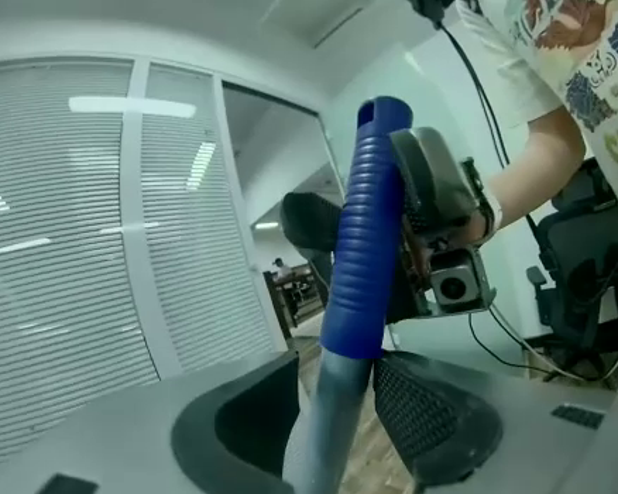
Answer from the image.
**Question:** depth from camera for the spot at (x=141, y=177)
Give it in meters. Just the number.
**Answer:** 0.78

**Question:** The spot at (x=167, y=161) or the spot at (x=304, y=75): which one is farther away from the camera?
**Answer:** spot at (x=304, y=75)

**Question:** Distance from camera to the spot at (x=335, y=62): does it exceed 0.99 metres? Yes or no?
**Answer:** yes

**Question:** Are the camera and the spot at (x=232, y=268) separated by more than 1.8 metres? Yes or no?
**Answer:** no

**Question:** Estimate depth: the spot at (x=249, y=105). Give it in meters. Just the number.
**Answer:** 2.85

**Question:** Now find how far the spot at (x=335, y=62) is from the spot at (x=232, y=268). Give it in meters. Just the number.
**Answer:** 2.55

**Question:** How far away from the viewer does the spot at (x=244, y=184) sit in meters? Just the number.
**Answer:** 3.81

